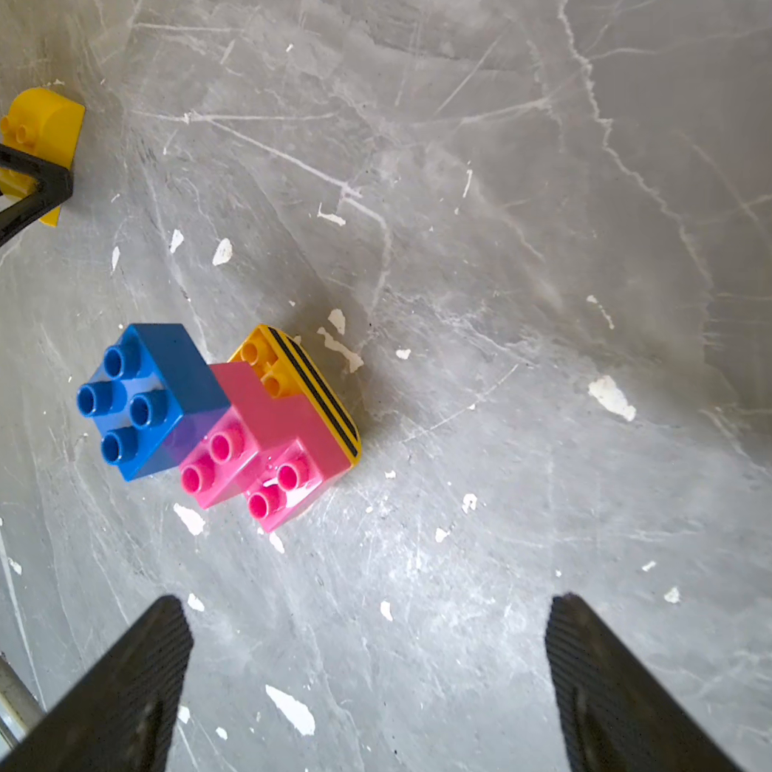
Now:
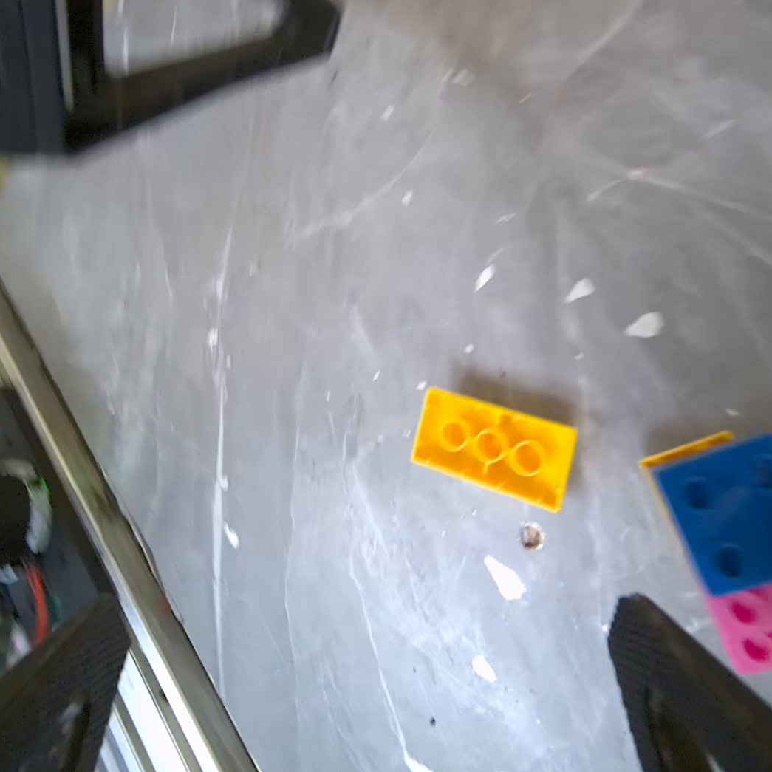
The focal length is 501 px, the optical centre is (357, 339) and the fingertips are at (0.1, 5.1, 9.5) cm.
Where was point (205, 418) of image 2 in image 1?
out of view
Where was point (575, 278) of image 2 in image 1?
[171, 230]
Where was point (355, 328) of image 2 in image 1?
[46, 343]
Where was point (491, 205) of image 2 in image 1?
[104, 190]
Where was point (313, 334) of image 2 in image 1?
[22, 361]
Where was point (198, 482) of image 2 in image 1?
out of view
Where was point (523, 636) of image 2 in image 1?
[212, 562]
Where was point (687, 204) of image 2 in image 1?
[224, 129]
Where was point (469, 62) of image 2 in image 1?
[59, 67]
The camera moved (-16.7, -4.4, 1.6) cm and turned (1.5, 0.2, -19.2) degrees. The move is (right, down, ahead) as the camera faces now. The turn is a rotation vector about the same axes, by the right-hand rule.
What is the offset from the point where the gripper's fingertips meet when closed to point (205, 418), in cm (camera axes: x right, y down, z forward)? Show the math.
In image 1: out of view, so can't triangulate
Estimated depth ~ 29.9 cm
Right of the camera ~ -9.1 cm
Down from the camera ~ 4.4 cm
From the fingertips = (right, down, depth) - fingertips = (-9.1, 4.4, 29.9) - (0.1, 5.1, 9.5) = (-9.2, -0.7, 20.4) cm
Between the fingers? no
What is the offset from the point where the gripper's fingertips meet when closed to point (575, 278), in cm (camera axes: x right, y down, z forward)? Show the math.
In image 1: (171, 230)
Lens distortion: small
Without the rotation = (171, 230) rotated by (-1.5, -0.2, 19.2) degrees = (214, 188)
Parallax in x = 214 - 575 = -361 px
Pixels from centre = 214 - 357 = -143 px
Depth = (focal length * move right - pixels from centre * move ahead) / parallax = (501 * (-16.7) - (-143) * 1.6) / (-361) = (-8366.7 - (-228.8)) / (-361) = -8137.9 / (-361) = 22.5 cm
Right of the camera = (x - centre x) * depth / focal length = (575 - 357) * 22.5 / 501 = 9.8 cm
Down from the camera = (y - centre y) * depth / focal length = (278 - 339) * 22.5 / 501 = -2.7 cm
From the fingertips = (right, down, depth) - fingertips = (9.8, -2.7, 22.5) - (0.1, 5.1, 9.5) = (9.7, -7.8, 13.0) cm
Between the fingers? no
